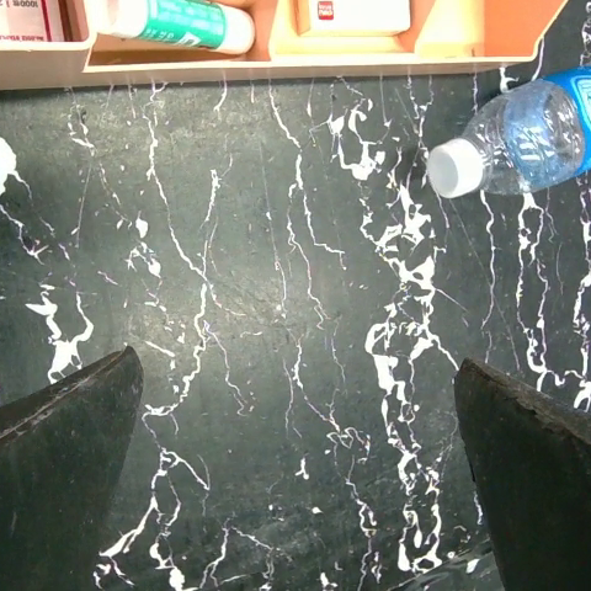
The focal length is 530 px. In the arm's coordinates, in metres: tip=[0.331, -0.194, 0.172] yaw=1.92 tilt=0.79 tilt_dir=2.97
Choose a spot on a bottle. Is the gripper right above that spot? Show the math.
Bottle: at (570, 120)
Spot straight below the gripper: (173, 281)
Gap right in the picture: about 0.212 m
Gap up in the picture: about 0.087 m
Picture right, in the arm's axes = (cos(yaw), sin(yaw)) = (cos(1.92), sin(1.92)) = (-0.342, 0.940)
Picture up, in the arm's axes = (-sin(yaw), cos(yaw)) = (-0.940, -0.342)
Move = gap right * picture right + gap up * picture up = 0.212 * (-0.342, 0.940) + 0.087 * (-0.940, -0.342) = (-0.154, 0.170) m
Target = tip + move = (0.331, -0.194) + (-0.154, 0.170) = (0.177, -0.024) m
Length of the move = sqrt((-0.154)^2 + 0.170^2) = 0.229 m
Lined up (within 0.02 m)? 0.229 >= 0.02, so no
